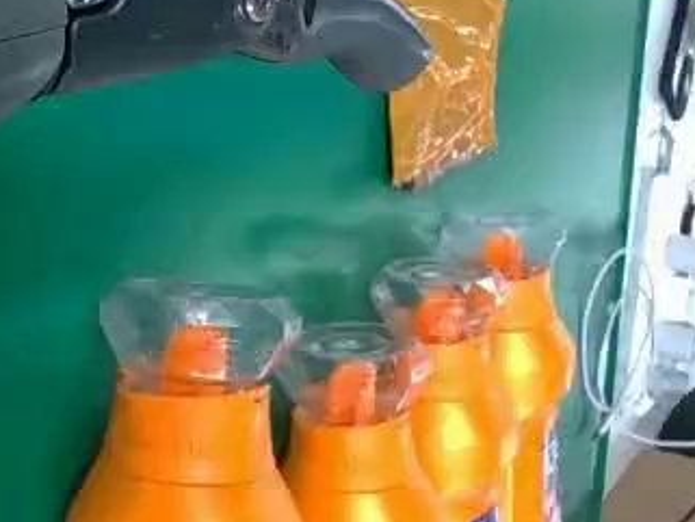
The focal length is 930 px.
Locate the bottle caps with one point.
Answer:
(193,334)

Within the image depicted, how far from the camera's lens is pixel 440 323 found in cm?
42.7

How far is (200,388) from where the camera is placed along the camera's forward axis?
0.270 metres

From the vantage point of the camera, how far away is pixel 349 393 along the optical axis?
34.7 centimetres

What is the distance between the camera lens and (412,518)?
35.4 centimetres

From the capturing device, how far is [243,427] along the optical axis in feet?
0.902

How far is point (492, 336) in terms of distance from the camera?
487mm

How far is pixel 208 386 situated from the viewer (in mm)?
271

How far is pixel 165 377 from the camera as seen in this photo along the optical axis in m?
0.270
